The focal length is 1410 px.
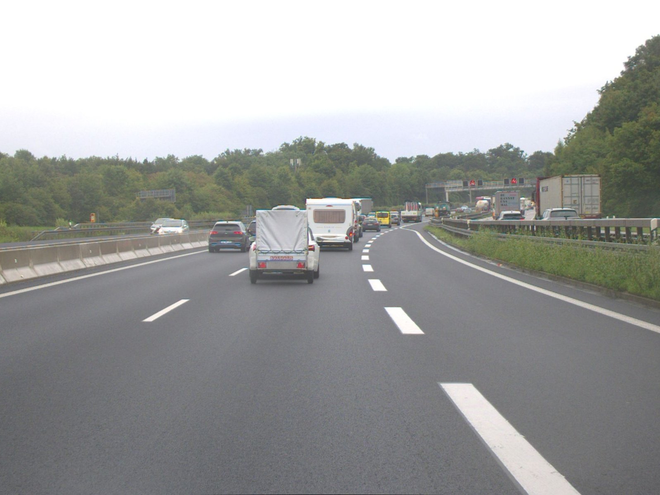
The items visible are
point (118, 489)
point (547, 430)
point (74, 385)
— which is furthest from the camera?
point (74, 385)

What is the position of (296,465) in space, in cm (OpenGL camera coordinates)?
(-21, -138, -901)

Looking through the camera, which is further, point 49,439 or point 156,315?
point 156,315

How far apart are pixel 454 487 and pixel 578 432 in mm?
2602

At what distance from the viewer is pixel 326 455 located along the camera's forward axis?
932cm

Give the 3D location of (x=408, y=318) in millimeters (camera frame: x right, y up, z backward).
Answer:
(1243, -1117, -22375)

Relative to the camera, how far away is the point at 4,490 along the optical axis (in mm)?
8023

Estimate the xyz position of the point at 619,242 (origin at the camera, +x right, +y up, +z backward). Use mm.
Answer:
(6963, 115, -34096)

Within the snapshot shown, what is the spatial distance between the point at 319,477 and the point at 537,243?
38.5 meters

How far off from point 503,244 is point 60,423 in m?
48.4

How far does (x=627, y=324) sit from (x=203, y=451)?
1304cm

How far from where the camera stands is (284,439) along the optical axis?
393 inches

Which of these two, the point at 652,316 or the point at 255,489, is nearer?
the point at 255,489

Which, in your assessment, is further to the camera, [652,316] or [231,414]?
[652,316]

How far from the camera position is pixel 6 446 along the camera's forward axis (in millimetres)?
9488

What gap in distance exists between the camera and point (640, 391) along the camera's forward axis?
13.1m

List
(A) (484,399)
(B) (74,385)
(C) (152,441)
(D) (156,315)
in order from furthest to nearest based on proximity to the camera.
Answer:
(D) (156,315)
(B) (74,385)
(A) (484,399)
(C) (152,441)

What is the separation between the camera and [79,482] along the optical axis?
8.36 meters

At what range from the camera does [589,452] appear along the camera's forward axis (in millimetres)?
9548

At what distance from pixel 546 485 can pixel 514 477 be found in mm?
351

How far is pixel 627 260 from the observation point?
98.9ft

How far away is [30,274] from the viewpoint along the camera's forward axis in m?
34.6

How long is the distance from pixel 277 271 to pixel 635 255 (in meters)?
8.85
